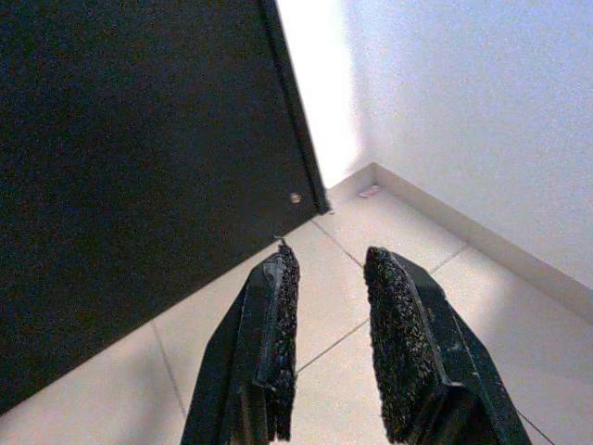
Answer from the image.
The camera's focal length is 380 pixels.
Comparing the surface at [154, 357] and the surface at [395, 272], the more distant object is the surface at [154, 357].
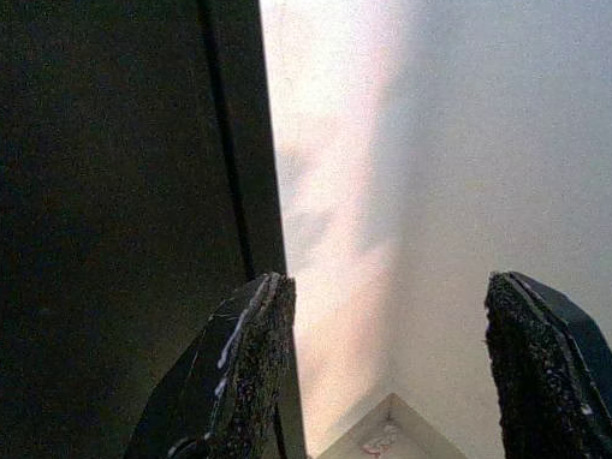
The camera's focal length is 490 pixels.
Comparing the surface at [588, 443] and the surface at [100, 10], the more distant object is the surface at [100, 10].
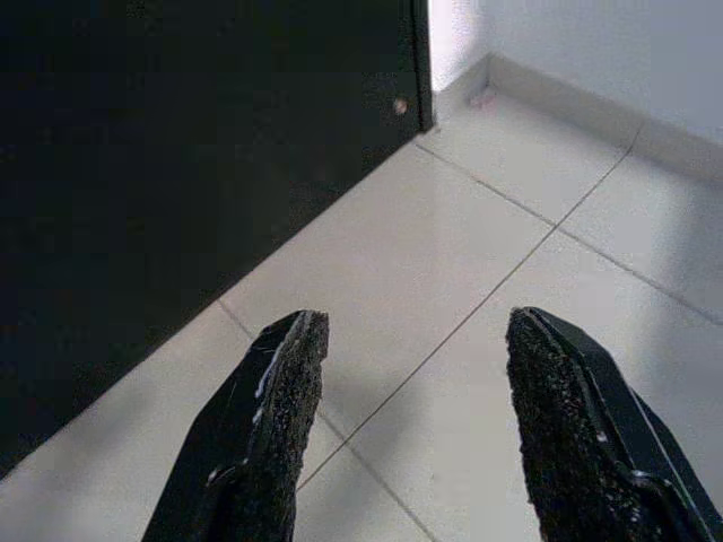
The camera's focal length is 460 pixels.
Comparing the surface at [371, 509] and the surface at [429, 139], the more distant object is the surface at [429, 139].
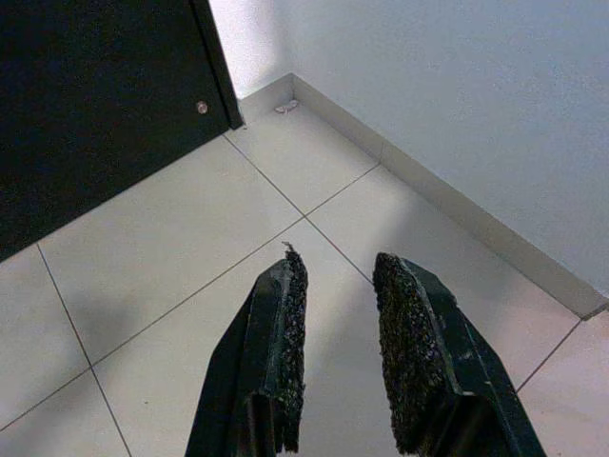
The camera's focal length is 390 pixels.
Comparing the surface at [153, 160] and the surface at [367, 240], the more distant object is the surface at [153, 160].
